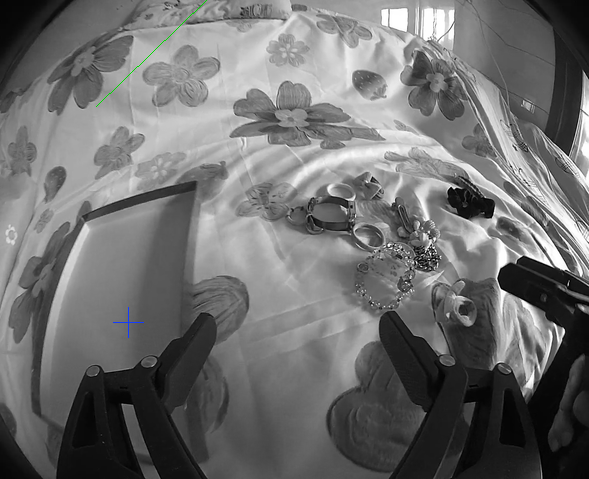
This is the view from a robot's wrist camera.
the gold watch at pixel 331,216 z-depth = 268 mm
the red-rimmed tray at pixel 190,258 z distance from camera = 189 mm
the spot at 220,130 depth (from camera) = 436 mm
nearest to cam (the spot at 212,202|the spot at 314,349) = the spot at 314,349
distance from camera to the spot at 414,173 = 338 mm
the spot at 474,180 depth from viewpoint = 339 mm
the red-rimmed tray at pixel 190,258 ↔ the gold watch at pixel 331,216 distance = 166 mm
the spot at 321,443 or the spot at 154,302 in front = the spot at 321,443
